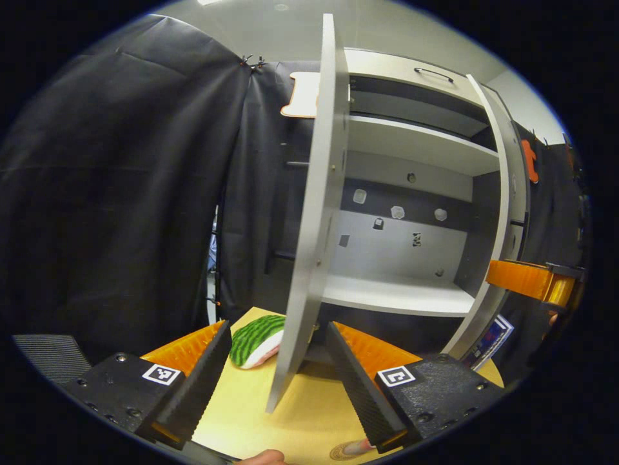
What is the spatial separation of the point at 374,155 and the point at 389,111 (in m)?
0.20

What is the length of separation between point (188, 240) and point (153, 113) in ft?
1.56

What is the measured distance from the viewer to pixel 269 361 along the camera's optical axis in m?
0.49

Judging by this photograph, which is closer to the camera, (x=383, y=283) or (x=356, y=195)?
(x=383, y=283)

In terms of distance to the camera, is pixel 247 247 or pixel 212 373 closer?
pixel 212 373

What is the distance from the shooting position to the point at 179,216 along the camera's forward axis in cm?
53.9

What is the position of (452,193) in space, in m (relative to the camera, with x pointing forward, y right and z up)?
(0.583, 0.507, 0.154)

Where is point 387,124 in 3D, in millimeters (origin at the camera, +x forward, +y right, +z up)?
(399, 191, 285)

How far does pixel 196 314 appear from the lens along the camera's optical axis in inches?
28.66

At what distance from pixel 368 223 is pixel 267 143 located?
51.0 cm

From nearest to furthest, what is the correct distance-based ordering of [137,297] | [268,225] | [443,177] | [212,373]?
[212,373] < [137,297] < [443,177] < [268,225]

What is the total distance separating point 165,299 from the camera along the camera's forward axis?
1.703ft

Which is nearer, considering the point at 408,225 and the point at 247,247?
the point at 408,225

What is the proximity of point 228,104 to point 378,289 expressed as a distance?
0.88 metres

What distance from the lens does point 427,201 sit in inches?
23.96

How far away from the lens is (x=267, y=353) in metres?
0.48

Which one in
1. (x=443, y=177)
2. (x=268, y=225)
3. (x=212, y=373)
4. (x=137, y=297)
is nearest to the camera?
(x=212, y=373)

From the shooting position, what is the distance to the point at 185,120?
450 mm

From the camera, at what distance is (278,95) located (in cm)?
69.7

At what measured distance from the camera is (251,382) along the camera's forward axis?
0.39 meters

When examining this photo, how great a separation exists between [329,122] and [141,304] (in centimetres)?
66.5

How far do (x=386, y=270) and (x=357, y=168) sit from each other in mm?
403

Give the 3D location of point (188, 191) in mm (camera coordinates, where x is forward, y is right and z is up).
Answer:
(553, -373, 149)
